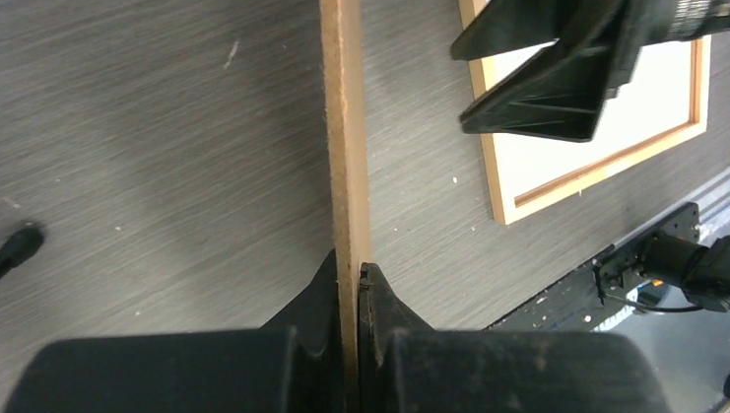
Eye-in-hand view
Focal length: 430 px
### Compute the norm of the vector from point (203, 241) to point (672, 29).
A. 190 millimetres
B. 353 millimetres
B. 353 millimetres

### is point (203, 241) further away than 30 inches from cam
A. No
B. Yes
A. No

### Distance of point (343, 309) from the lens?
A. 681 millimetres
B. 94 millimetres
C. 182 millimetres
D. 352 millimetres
B. 94 millimetres

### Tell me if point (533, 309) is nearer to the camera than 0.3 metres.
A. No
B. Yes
A. No

